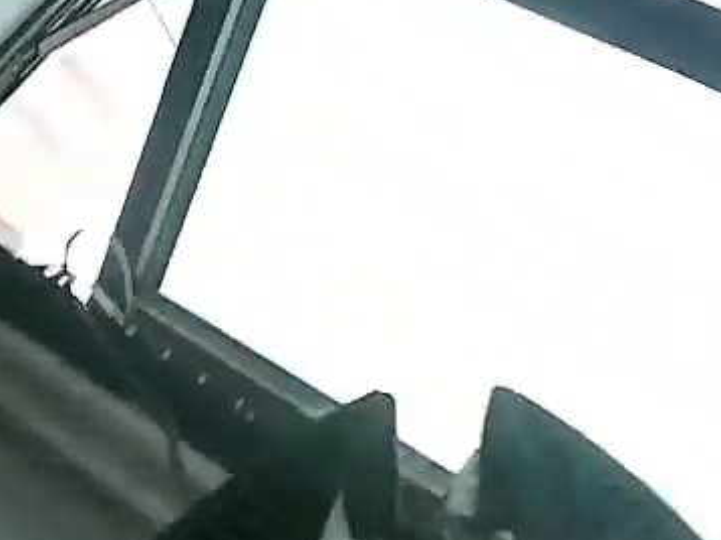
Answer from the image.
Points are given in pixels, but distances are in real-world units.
### How far off is pixel 548,19 from pixel 268,160?
about 0.247 meters

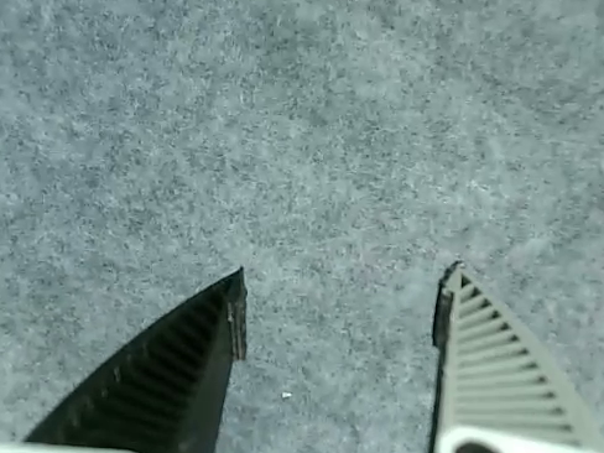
### How far off is pixel 444,209 from pixel 420,121?
about 0.028 meters

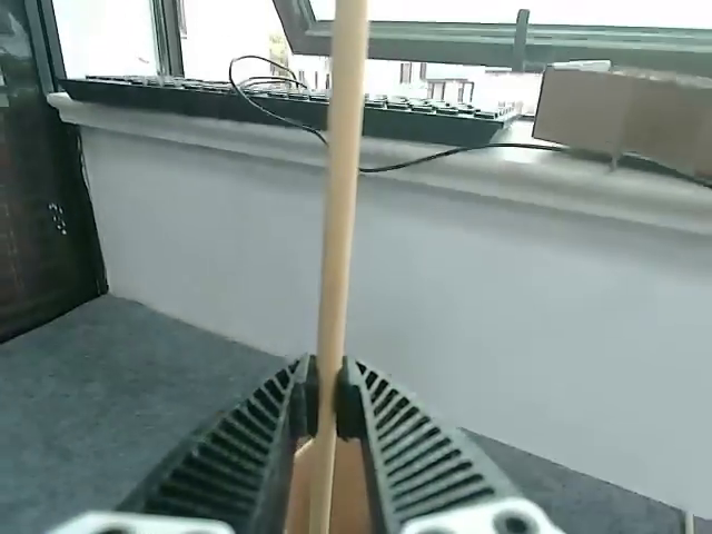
### How far off is pixel 139,326 from pixel 304,392?
about 0.593 meters

